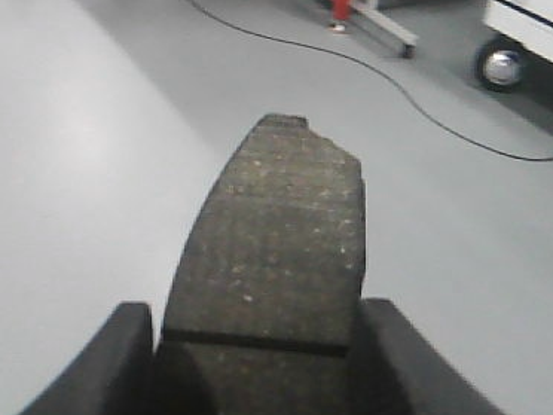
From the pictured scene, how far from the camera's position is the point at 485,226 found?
192.1 cm

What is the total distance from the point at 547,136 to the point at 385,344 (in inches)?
95.46

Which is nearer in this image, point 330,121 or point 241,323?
point 241,323

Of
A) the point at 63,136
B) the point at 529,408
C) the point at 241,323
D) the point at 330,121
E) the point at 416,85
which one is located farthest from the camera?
the point at 416,85

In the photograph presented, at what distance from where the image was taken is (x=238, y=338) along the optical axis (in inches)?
4.53

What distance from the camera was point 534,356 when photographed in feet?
5.111

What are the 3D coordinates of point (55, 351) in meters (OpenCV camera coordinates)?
(-0.418, 0.272, 1.399)

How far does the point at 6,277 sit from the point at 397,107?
1.383 m

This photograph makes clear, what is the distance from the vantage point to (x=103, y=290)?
154.4cm

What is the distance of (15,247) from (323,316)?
1.611m

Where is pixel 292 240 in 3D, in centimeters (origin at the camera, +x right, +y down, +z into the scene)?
(0.3, 0.6, 13.3)

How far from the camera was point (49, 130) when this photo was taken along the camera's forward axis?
6.692 ft

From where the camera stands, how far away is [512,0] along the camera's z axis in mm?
2378

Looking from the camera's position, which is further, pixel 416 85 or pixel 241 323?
pixel 416 85

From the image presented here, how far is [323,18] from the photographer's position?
9.775 feet

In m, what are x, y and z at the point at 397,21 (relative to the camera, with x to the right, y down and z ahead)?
(0.503, -0.773, 3.030)

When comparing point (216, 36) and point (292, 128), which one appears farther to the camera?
point (216, 36)

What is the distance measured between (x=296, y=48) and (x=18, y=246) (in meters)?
1.439

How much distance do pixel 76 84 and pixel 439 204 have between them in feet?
3.832

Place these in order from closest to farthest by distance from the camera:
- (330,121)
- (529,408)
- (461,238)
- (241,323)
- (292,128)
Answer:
(241,323)
(292,128)
(529,408)
(461,238)
(330,121)

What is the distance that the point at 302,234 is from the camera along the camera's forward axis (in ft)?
0.440

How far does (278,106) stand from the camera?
226.0 cm

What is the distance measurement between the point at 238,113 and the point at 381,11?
1.167 m
